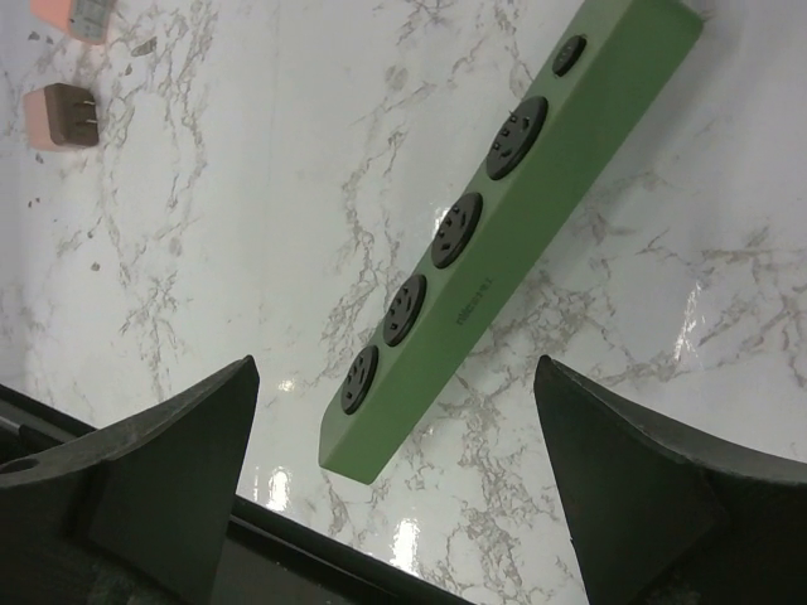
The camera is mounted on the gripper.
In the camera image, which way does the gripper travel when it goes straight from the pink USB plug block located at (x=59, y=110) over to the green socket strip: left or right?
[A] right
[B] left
[A]
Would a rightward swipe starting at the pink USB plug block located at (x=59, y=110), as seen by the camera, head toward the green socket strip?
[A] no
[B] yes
[B]
